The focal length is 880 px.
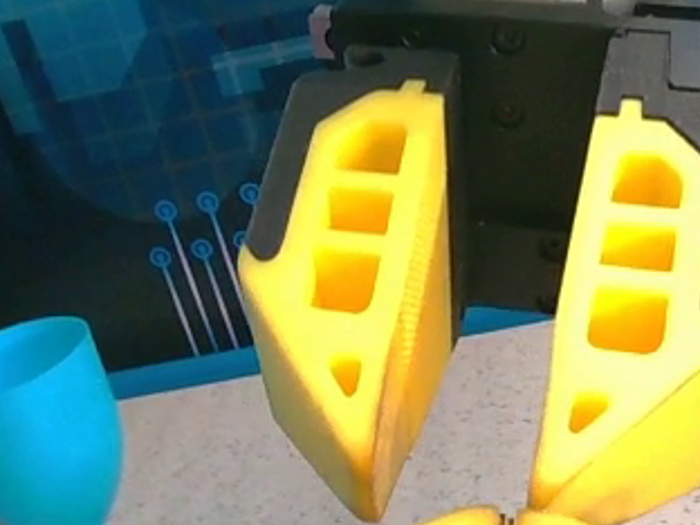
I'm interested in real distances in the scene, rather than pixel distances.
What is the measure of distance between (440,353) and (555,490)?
1.96 inches

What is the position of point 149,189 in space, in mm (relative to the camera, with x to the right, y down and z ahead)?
(-159, -59, 740)

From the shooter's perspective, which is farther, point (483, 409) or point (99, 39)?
point (99, 39)

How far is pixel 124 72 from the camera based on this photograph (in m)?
0.702

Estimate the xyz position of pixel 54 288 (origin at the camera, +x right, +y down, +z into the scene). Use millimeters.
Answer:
(-246, 21, 790)

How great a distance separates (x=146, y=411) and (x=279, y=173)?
60.7 cm

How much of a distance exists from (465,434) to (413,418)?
443mm

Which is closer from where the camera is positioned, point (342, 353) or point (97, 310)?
point (342, 353)

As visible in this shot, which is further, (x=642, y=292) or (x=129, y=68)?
(x=129, y=68)

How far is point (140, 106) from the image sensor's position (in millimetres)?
712

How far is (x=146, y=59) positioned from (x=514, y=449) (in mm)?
405

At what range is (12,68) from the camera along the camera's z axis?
2.341 ft

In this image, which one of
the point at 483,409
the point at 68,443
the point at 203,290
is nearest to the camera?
the point at 68,443

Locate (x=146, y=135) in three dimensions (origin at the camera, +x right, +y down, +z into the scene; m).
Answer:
(-0.157, -0.100, 0.721)

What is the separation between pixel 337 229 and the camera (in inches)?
5.38

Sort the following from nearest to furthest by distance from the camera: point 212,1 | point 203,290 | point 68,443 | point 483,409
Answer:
1. point 68,443
2. point 483,409
3. point 212,1
4. point 203,290

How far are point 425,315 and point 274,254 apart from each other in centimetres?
2.4

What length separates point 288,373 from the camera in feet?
0.405

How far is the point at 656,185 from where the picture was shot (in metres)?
0.130

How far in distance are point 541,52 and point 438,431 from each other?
44.9 cm

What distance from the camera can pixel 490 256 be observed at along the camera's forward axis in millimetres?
179

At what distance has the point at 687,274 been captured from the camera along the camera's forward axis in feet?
0.381

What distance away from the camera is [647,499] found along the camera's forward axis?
115mm
